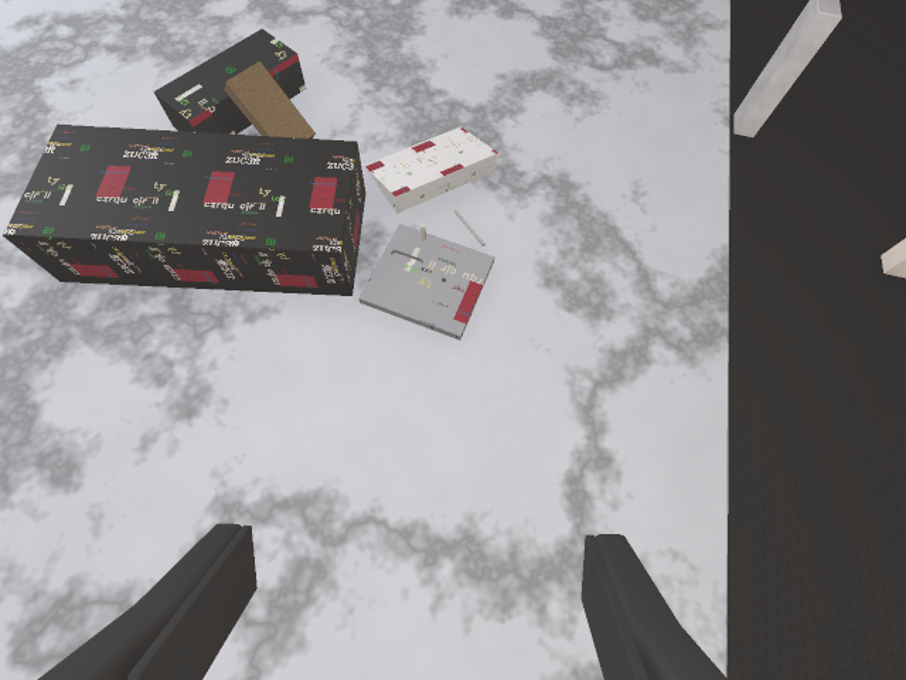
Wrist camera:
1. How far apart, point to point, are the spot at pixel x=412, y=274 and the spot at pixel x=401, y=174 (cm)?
11.2
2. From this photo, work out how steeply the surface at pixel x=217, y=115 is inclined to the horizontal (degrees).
90
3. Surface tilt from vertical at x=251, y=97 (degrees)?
55
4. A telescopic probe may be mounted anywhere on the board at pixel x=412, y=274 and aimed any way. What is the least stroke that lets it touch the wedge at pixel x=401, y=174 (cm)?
1.8
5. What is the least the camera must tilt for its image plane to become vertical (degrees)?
65
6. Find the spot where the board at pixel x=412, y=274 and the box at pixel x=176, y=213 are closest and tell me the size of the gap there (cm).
0.9
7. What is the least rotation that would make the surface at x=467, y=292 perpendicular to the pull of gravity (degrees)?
0
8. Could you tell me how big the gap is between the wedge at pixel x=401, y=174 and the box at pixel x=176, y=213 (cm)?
1.5
